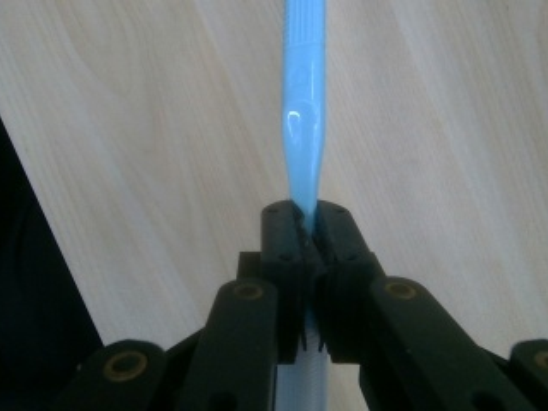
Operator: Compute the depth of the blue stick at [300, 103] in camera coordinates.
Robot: 8.8 centimetres
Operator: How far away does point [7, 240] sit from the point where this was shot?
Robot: 21.6 centimetres
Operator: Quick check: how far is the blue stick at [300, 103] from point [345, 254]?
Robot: 3.7 centimetres
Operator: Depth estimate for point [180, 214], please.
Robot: 18.1 centimetres
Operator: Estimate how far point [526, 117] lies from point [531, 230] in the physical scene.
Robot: 5.2 centimetres
